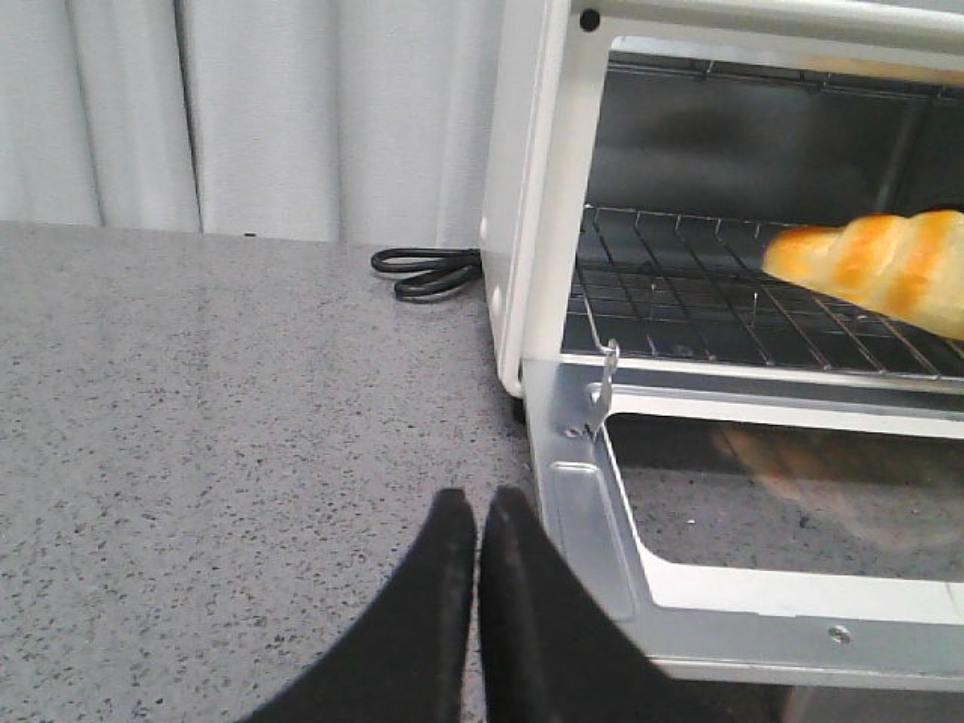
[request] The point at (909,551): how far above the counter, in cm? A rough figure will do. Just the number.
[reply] 0
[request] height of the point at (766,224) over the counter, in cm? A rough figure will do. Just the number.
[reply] 6
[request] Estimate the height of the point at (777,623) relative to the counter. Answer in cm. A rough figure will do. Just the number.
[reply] 4
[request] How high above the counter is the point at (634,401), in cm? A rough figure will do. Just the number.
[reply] 4
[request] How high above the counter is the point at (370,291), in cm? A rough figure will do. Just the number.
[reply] 0
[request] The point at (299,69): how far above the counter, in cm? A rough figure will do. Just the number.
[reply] 13
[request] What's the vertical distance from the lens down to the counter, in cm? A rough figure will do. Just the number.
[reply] 20
